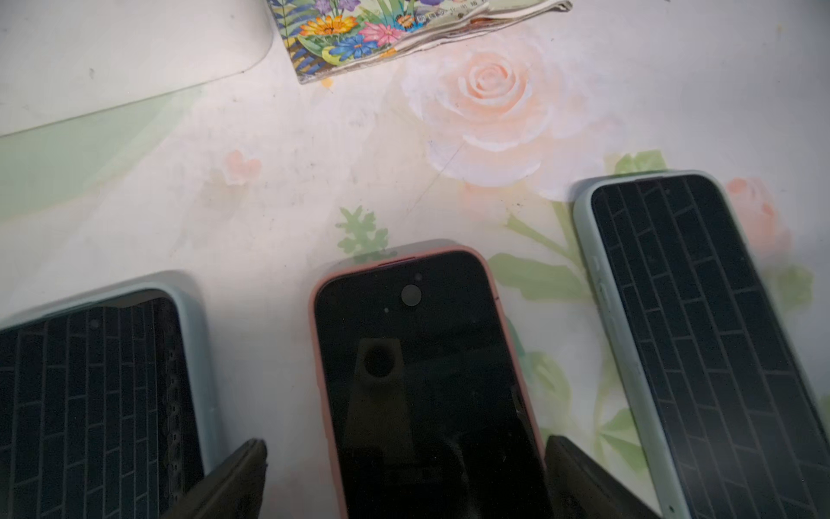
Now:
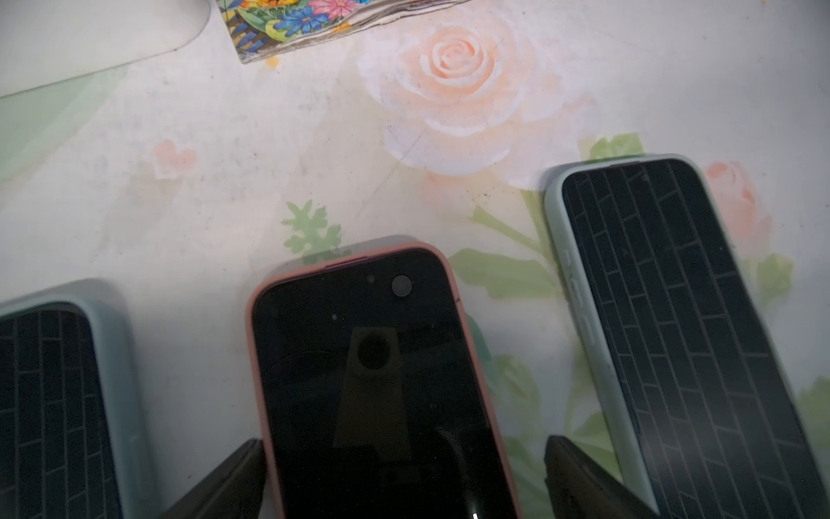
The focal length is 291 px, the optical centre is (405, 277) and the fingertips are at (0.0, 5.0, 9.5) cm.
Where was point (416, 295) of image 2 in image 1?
[457, 293]
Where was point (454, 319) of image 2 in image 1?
[492, 316]
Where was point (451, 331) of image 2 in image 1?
[489, 327]
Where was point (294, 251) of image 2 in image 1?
[346, 251]
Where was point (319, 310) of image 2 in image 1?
[372, 304]
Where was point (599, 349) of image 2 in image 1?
[626, 349]
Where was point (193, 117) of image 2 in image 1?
[258, 131]
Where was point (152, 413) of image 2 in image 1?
[225, 391]
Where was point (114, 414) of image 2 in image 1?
[196, 389]
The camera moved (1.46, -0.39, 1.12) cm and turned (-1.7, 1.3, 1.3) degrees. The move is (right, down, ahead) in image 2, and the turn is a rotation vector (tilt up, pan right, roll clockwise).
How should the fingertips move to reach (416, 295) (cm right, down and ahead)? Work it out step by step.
Match in image 1: (457, 293)
Lens distortion: small
With the camera's turn undone = (457, 293) rotated by (1.7, -1.3, -1.3) degrees = (450, 283)
Disparity in x = 450 − 416 = 34 px
Pixels from centre = 450 − 405 = 45 px
Depth = (focal length × move right − pixels from centre × move ahead) ÷ disparity = (291 × 1.46 − 45 × 1.12) ÷ 34 = (424.86 − 50.4) ÷ 34 = 374.46 ÷ 34 = 11.0 cm
Right of the camera = (x − centre x) × depth ÷ focal length = (416 − 405) × 11.0 ÷ 291 = 0.4 cm
Down from the camera = (y − centre y) × depth ÷ focal length = (295 − 277) × 11.0 ÷ 291 = 0.7 cm
Offset = (right, down, depth) − fingertips = (0.4, 0.7, 11.0) − (0.0, 5.0, 9.5) = (0.4, -4.3, 1.5) cm
Between the fingers? no
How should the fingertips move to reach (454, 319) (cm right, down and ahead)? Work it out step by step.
Match in image 1: (492, 316)
Lens distortion: small
With the camera's turn undone = (492, 316) rotated by (1.7, -1.3, -1.3) degrees = (485, 305)
Disparity in x = 485 − 454 = 31 px
Pixels from centre = 485 − 405 = 80 px
Depth = (focal length × move right − pixels from centre × move ahead) ÷ disparity = (291 × 1.46 − 80 × 1.12) ÷ 31 = (424.86 − 89.6) ÷ 31 = 335.26 ÷ 31 = 10.8 cm
Right of the camera = (x − centre x) × depth ÷ focal length = (454 − 405) × 10.8 ÷ 291 = 1.8 cm
Down from the camera = (y − centre y) × depth ÷ focal length = (319 − 277) × 10.8 ÷ 291 = 1.6 cm
Offset = (right, down, depth) − fingertips = (1.8, 1.6, 10.8) − (0.0, 5.0, 9.5) = (1.8, -3.4, 1.3) cm
Between the fingers? no
